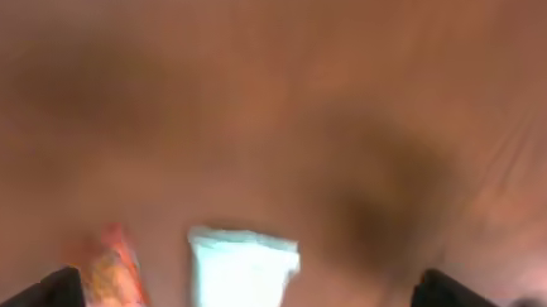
Q: Range to pixel <4, 245>?
Options: 19cm | 45cm | 29cm | 69cm
A: 29cm
Q: What's farther from the viewpoint: pixel <475, 306> or pixel <398, 57>?
Options: pixel <475, 306> | pixel <398, 57>
A: pixel <398, 57>
Q: Is pixel <528, 191> in excess of 21cm from the lens?
Options: No | Yes
A: Yes
Q: Who is nearer to the camera, pixel <461, 100> or pixel <96, 292>?
Options: pixel <461, 100> | pixel <96, 292>
A: pixel <96, 292>
